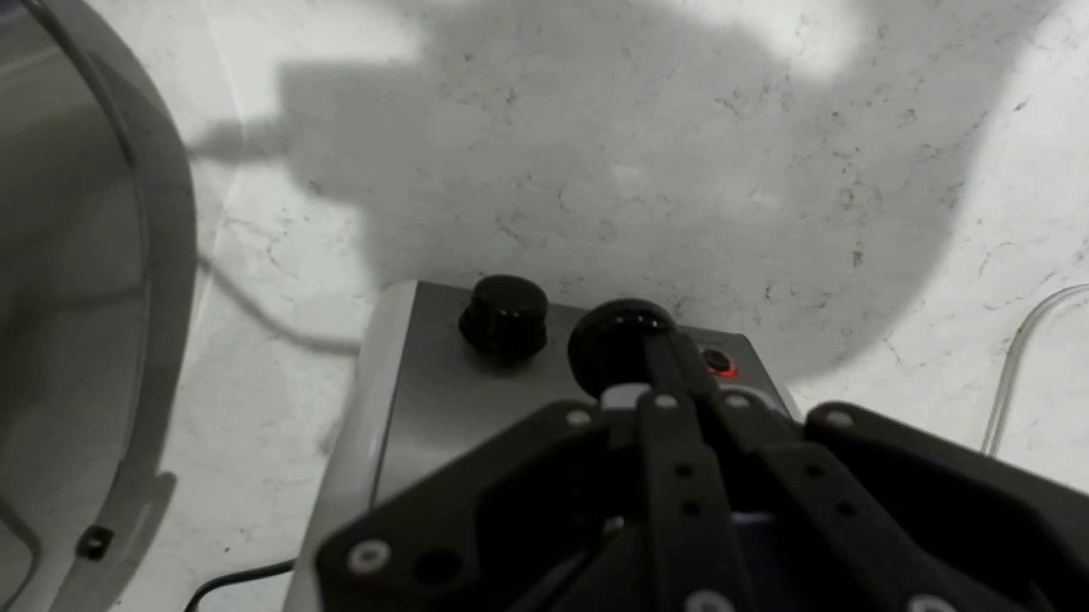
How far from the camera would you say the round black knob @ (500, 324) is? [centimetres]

20.4 cm

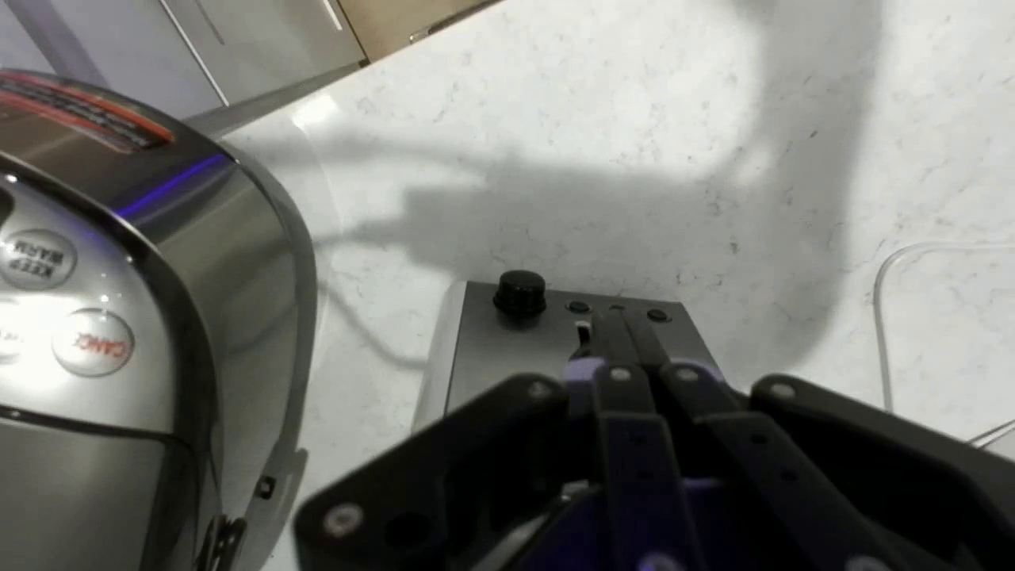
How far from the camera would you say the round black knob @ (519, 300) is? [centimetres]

31.2 cm

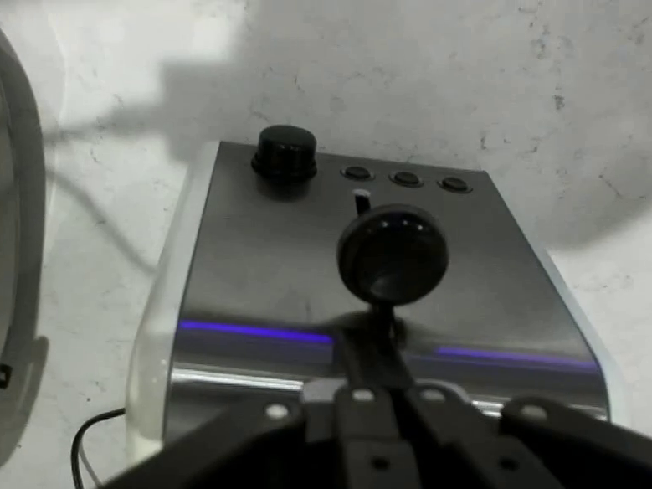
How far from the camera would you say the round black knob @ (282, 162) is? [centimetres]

26.2 cm

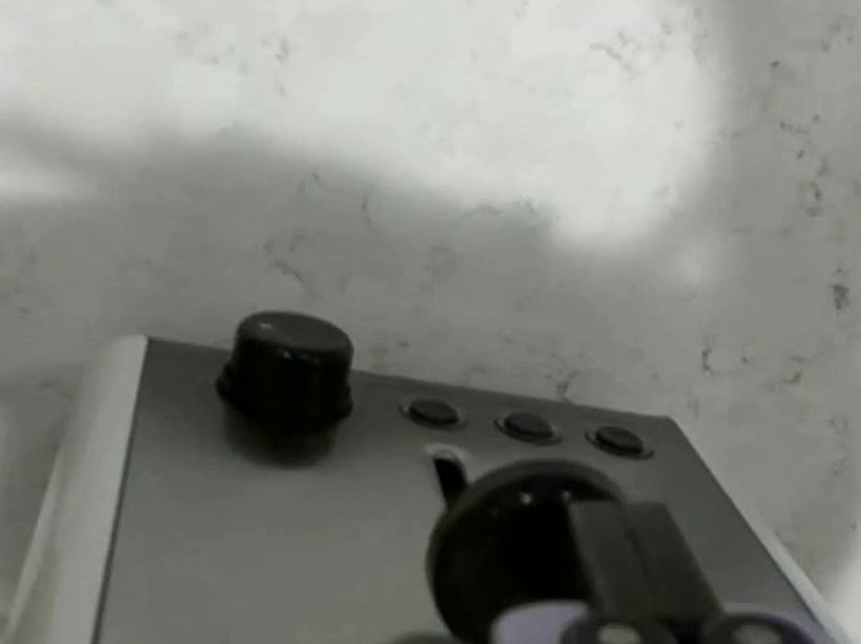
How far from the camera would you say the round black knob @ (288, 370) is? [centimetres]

25.4 cm

